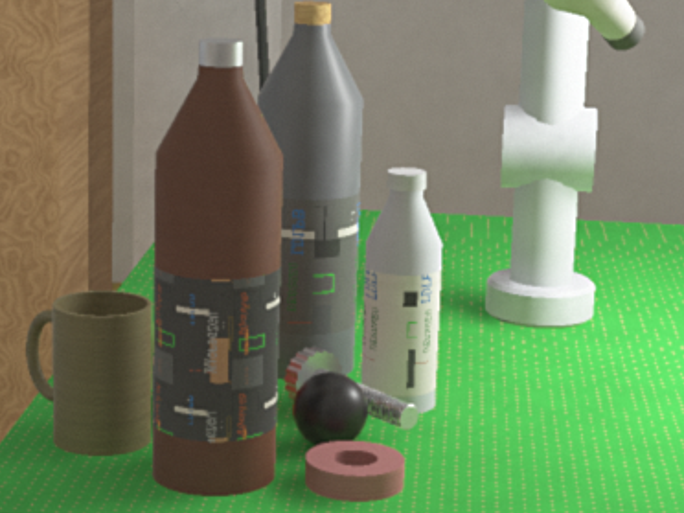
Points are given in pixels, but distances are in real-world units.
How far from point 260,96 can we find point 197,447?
0.357m

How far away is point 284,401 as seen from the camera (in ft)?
4.707

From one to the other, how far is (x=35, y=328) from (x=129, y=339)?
3.80 inches

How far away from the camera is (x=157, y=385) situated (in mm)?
1237

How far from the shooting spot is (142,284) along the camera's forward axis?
1774 mm

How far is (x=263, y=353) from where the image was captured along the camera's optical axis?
1.224 meters

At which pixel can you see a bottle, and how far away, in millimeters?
(403, 295), 1390 millimeters

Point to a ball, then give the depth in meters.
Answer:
(330, 409), 1.303 meters

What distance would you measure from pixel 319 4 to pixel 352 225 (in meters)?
0.184

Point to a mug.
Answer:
(96, 370)

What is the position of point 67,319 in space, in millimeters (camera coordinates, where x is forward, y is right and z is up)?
(1282, -199, -45)

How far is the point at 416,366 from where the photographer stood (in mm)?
1407

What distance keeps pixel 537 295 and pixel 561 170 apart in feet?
0.388

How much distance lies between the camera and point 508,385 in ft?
4.912

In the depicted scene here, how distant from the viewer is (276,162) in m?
1.202

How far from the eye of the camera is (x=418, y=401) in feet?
4.644

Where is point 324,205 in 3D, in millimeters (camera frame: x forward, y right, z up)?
(1455, -14, 42)
